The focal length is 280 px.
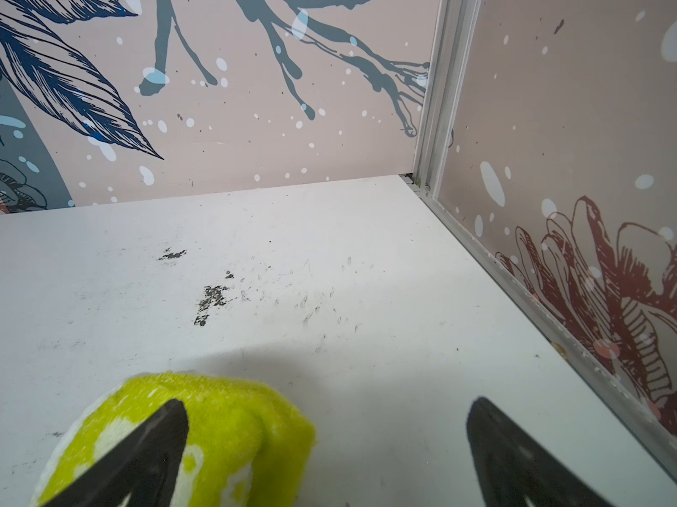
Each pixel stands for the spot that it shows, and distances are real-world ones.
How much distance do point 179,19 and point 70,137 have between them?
216 mm

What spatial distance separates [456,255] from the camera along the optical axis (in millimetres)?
332

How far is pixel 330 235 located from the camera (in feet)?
1.165

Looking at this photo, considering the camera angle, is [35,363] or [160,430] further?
[35,363]

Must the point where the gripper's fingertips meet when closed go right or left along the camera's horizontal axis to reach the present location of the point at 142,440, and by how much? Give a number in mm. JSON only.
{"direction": "left", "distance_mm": 47}

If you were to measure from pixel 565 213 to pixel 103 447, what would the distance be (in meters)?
0.382

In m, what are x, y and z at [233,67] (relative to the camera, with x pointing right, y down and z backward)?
(-0.145, -0.238, -0.382)

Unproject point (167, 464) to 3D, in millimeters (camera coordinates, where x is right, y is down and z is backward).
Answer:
(-51, 59, -84)

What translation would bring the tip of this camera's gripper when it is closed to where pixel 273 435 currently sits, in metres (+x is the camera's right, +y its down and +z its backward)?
(-0.026, 0.027, -0.032)

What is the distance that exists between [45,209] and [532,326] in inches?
25.50

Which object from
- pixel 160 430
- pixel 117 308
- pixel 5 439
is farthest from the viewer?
pixel 117 308

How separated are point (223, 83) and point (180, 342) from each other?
1.084 feet

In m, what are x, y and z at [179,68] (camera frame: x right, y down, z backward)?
(-0.213, -0.230, -0.369)

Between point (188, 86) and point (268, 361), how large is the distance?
366 millimetres

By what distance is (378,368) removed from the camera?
225 mm

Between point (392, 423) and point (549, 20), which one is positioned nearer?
point (392, 423)

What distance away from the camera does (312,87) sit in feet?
1.368

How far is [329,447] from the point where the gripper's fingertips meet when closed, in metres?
0.109

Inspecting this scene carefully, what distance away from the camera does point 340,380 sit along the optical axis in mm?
216

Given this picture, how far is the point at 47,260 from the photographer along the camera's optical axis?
308mm

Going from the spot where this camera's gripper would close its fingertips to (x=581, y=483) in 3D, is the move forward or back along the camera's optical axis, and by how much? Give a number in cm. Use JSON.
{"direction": "back", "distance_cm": 3.1}

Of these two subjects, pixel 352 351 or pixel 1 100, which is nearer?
pixel 352 351

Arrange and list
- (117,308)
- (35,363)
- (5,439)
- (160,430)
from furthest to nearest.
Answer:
(117,308)
(35,363)
(5,439)
(160,430)

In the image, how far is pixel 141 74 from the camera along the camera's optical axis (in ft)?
1.187

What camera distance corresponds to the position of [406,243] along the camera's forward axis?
34.4cm

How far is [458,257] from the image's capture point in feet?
1.077

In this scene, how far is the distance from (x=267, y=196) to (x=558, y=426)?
39.1 centimetres
